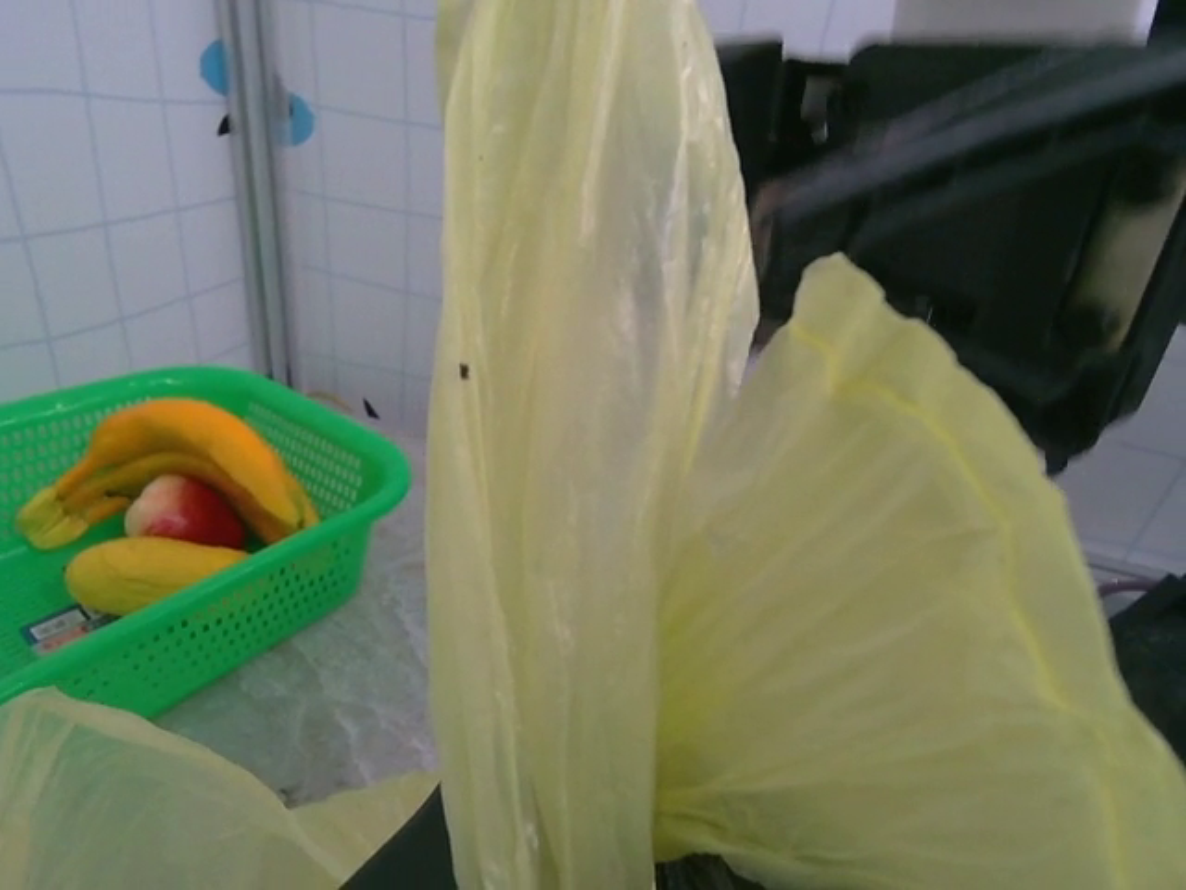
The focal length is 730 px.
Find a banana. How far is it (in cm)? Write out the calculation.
Pixel: (121, 575)
Endpoints: (71, 593), (210, 547)
Size in the image = sqrt((210 - 71)^2 + (593 - 547)^2) = 146 px
Physical size: about 8.7 cm
Distance = focal length * physical size / size in the image = 730 * 8.7 / 146 = 43.5 cm
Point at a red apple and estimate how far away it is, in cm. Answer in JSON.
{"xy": [178, 508], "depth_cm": 48.7}
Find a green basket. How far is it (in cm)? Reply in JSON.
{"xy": [151, 659], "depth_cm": 36.4}
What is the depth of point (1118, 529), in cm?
65.8
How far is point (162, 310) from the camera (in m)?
0.665
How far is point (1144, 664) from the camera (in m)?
0.350
